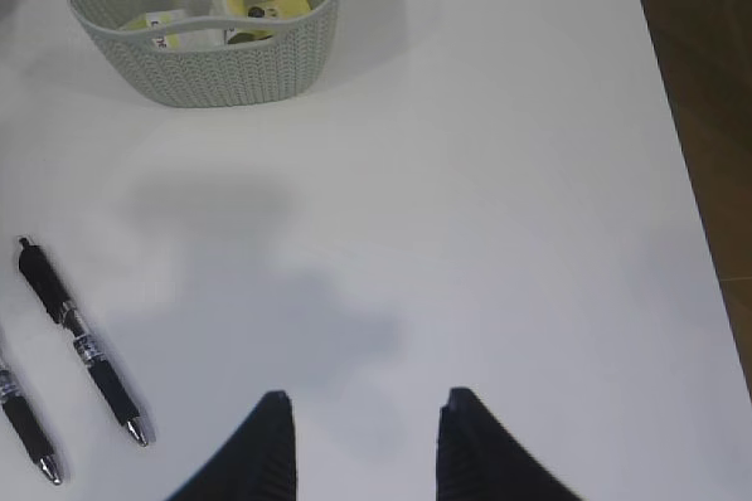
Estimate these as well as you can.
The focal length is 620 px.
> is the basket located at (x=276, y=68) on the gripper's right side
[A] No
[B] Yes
[A] No
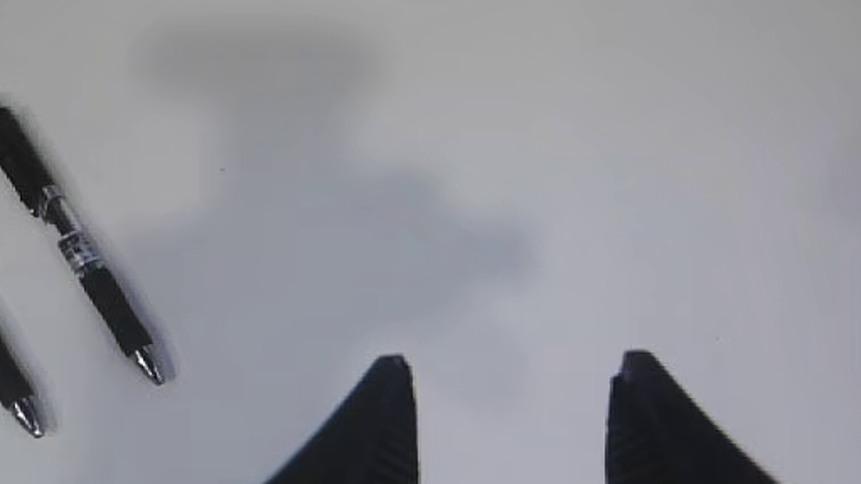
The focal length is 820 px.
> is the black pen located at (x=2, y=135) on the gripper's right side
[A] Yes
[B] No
[B] No
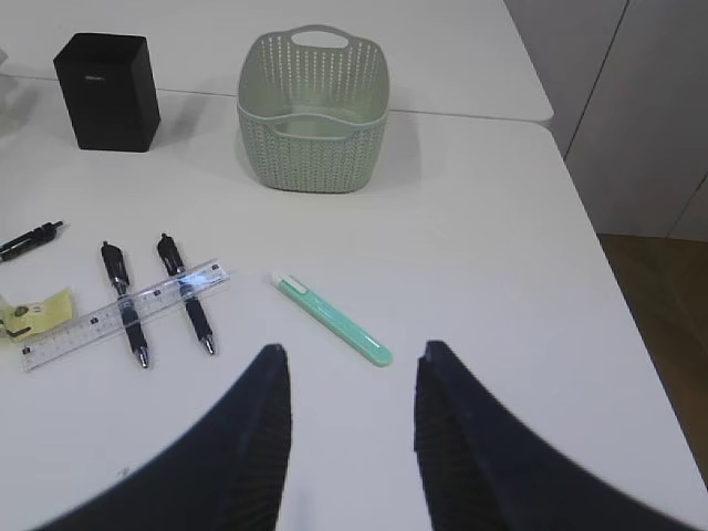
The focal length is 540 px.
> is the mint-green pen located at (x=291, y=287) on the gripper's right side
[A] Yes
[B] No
[B] No
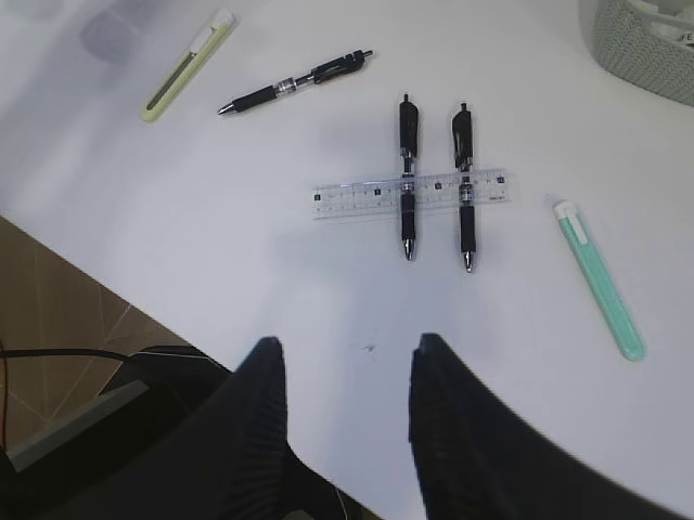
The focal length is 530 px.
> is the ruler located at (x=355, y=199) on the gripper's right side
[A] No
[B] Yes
[B] Yes
